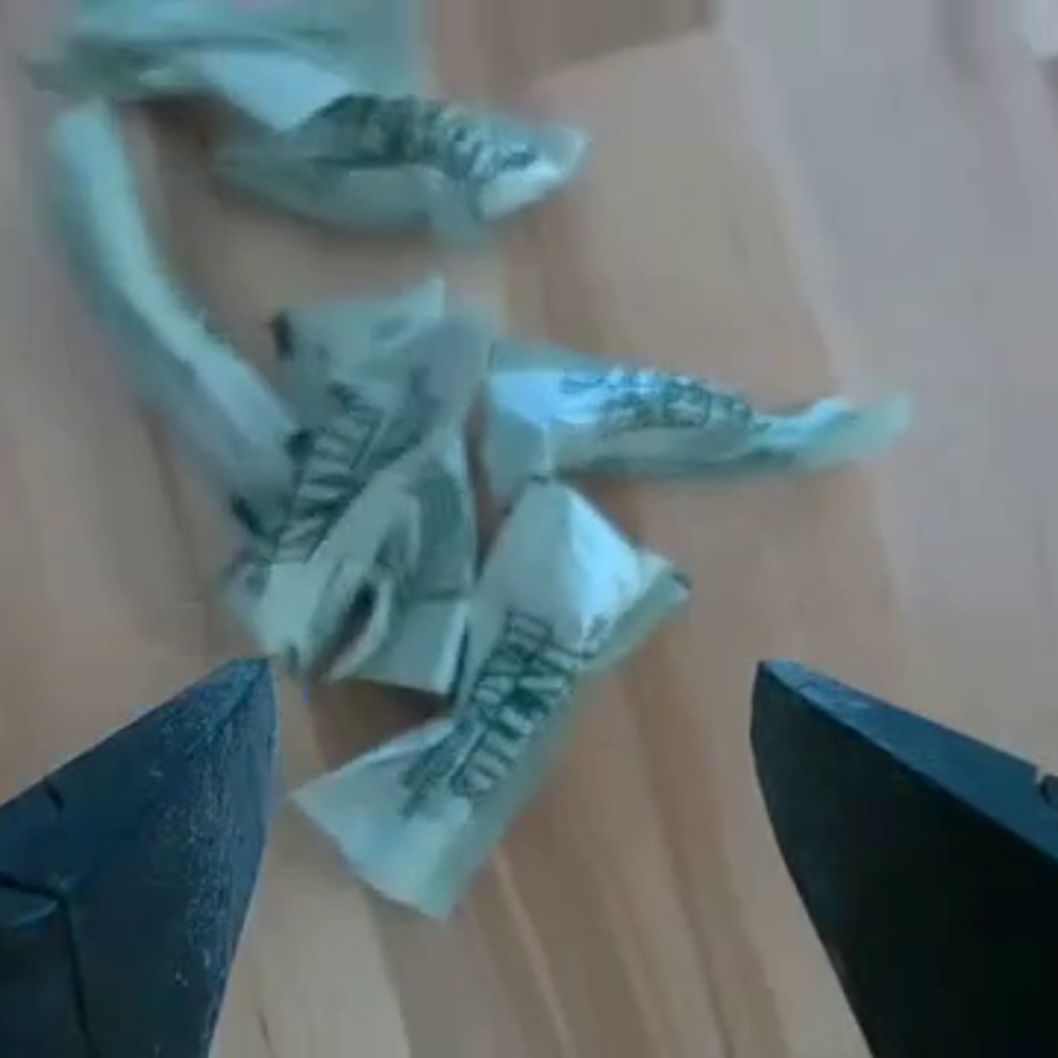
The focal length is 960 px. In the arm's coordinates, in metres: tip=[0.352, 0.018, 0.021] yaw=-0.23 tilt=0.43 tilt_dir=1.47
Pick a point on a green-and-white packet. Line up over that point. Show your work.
Green-and-white packet: pixel (415, 806)
Spot straight below the gripper: (514, 678)
Gap right in the picture: about -0.013 m
Gap up in the picture: about -0.018 m
Picture right, in the arm's axes = (cos(yaw), sin(yaw)) = (cos(-0.23), sin(-0.23)) = (0.974, -0.228)
Picture up, in the arm's axes = (-sin(yaw), cos(yaw)) = (0.228, 0.974)
Move = gap right * picture right + gap up * picture up = -0.013 * (0.974, -0.228) + (-0.018) * (0.228, 0.974) = (-0.017, -0.015) m
Goal = tip + move = (0.352, 0.018) + (-0.017, -0.015) = (0.335, 0.003) m
Length of the move = sqrt((-0.017)^2 + (-0.015)^2) = 0.023 m
Lined up before moving (within 0.02 m)? 0.023 >= 0.02, so no
